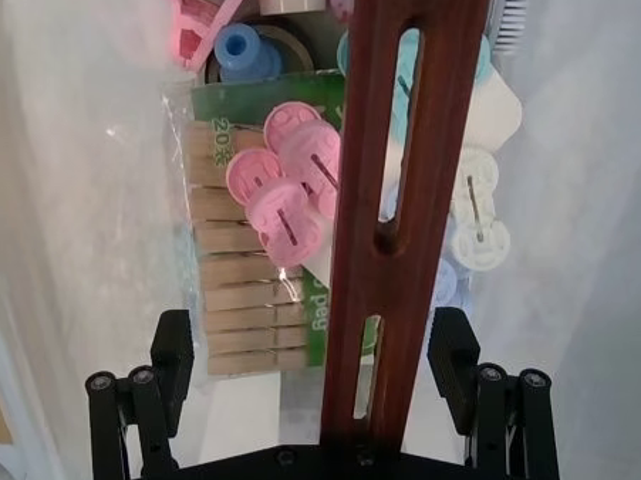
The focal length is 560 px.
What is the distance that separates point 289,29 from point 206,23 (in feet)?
0.112

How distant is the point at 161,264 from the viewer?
0.941ft

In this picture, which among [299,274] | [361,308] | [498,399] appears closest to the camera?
[361,308]

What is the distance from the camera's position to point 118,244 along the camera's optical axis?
28.3 cm

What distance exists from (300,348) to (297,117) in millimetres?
120

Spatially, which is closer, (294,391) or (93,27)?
(93,27)

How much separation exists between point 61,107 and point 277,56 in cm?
10.3

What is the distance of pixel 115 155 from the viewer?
259 mm

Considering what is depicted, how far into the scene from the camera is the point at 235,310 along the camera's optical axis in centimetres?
27.0

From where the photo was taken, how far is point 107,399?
0.141m

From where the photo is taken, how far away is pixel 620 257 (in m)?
0.301

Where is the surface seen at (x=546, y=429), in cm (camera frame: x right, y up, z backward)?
(5.6, -4.8, -14.2)

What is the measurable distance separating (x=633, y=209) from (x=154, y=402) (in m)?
0.251

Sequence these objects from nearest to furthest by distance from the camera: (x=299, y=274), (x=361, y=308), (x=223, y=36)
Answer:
1. (x=361, y=308)
2. (x=223, y=36)
3. (x=299, y=274)

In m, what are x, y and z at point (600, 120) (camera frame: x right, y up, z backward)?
(0.126, 0.054, -0.265)

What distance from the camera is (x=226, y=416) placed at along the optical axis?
306mm

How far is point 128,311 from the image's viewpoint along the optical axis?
305 millimetres

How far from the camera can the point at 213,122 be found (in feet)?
0.774

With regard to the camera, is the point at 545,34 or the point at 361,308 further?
the point at 545,34

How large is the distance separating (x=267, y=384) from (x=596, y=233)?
0.186 m

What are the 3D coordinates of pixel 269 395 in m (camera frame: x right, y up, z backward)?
(-0.028, -0.085, -0.300)

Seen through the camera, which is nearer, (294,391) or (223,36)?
(223,36)

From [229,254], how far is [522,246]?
5.91 inches
